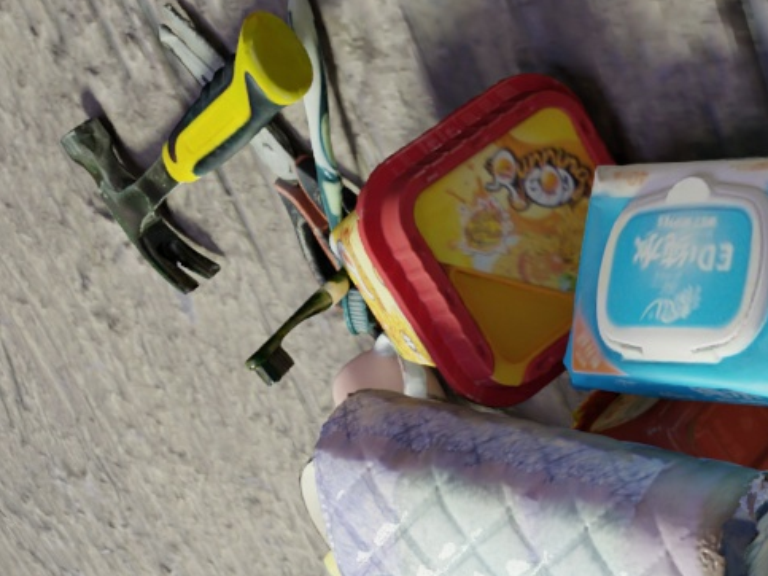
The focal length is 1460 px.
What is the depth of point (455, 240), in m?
0.590
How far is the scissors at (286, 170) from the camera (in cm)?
81.2
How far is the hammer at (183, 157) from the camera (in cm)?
81.9
